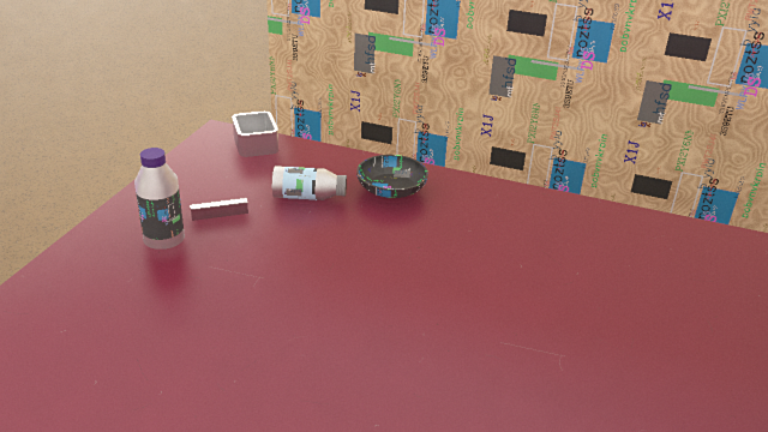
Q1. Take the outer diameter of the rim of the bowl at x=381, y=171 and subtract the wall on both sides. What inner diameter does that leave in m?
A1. 0.099

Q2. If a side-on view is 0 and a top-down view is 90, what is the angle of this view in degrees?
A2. 33

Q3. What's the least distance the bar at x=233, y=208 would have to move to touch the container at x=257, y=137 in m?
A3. 0.156

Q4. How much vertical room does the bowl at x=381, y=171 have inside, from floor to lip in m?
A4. 0.024

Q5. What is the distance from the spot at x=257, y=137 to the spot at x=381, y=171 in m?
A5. 0.204

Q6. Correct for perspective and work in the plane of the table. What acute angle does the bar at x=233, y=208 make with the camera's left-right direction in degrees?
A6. 17

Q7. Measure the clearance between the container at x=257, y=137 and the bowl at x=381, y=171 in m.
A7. 0.157

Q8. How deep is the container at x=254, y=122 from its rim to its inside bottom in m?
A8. 0.034

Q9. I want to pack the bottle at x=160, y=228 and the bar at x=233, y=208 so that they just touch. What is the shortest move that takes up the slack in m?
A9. 0.025

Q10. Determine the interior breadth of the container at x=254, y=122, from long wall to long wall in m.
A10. 0.054

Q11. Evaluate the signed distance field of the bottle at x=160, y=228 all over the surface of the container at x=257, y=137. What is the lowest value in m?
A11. 0.215

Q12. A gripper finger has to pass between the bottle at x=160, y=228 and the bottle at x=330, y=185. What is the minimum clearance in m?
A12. 0.137

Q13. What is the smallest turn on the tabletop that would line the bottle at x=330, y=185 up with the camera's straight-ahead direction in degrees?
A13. 89

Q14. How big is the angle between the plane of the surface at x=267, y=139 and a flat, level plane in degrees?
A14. 89

